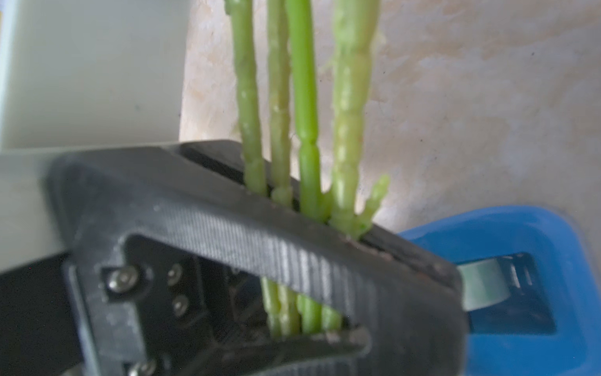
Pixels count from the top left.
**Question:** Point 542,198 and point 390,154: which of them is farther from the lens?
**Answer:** point 390,154

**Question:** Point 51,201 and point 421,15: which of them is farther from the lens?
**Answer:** point 421,15

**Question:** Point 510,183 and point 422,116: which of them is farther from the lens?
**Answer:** point 422,116

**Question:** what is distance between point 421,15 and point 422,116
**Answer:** 5.7 centimetres

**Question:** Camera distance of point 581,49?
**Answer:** 10.5 centimetres

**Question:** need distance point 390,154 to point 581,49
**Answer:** 8.9 centimetres

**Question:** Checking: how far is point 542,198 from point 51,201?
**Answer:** 16.5 centimetres

